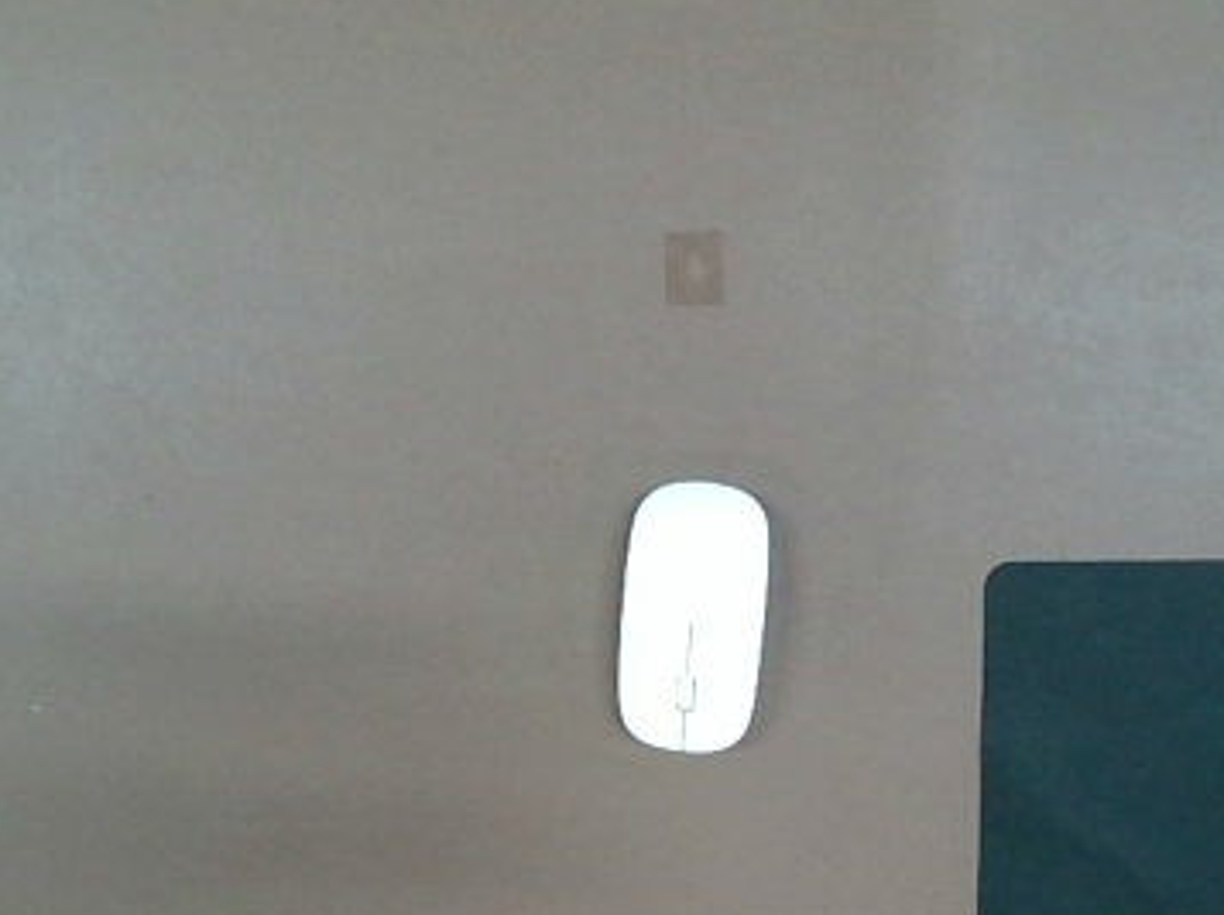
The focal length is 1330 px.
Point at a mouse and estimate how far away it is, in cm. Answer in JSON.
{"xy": [694, 570], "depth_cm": 54.8}
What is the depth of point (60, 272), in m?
0.563
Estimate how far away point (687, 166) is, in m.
0.537
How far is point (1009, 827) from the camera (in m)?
0.563
